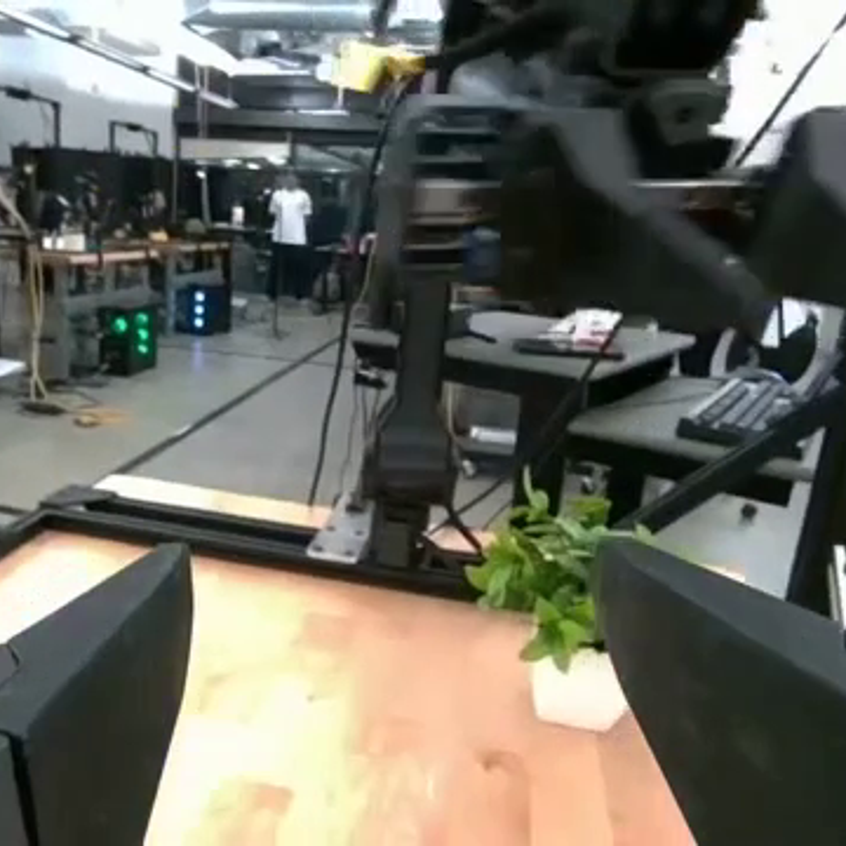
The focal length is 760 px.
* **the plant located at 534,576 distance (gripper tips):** 43.4 centimeters
